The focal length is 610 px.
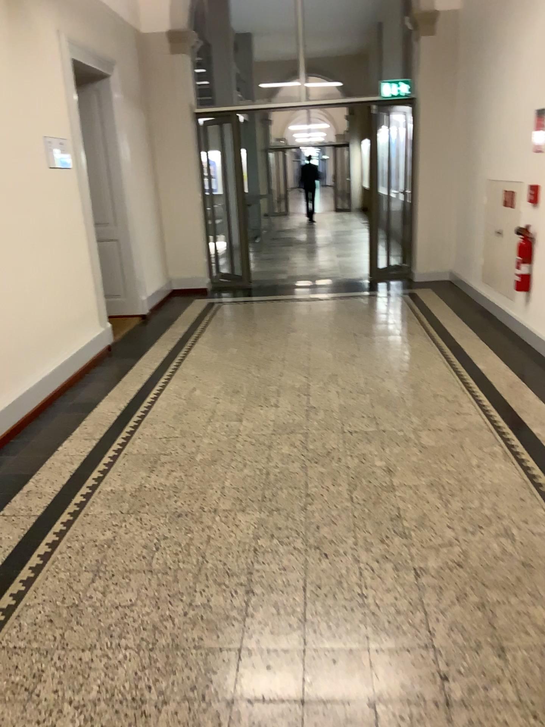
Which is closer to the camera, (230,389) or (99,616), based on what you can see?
(99,616)

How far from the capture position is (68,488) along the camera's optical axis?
2.96 metres

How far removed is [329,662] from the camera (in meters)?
1.85

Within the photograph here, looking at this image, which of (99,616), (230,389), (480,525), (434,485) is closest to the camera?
(99,616)

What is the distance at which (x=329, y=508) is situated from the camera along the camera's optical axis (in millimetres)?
2678

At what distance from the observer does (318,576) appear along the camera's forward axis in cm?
223

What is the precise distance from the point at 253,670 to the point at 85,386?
3.02m

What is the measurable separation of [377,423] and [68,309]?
250 centimetres

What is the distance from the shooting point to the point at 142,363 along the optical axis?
488 centimetres

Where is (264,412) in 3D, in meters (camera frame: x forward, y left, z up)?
(3.78, 0.06, -0.31)

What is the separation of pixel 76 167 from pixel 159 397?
81.2 inches

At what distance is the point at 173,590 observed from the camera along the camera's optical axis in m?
2.20

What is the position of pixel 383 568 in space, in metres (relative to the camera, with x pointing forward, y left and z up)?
(2.26, -0.41, -0.77)

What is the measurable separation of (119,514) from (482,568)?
60.7 inches

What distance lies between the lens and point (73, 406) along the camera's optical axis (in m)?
4.07

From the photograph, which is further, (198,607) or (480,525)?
(480,525)

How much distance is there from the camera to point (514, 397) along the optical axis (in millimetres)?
3729

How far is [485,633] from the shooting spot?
75.9 inches

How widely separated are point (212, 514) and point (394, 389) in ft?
5.82

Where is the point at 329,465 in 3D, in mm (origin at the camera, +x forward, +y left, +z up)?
(3061, -280, -526)

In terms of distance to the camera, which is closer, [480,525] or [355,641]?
[355,641]

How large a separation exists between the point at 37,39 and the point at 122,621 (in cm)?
397

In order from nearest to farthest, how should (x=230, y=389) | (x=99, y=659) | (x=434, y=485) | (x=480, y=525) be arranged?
(x=99, y=659) → (x=480, y=525) → (x=434, y=485) → (x=230, y=389)
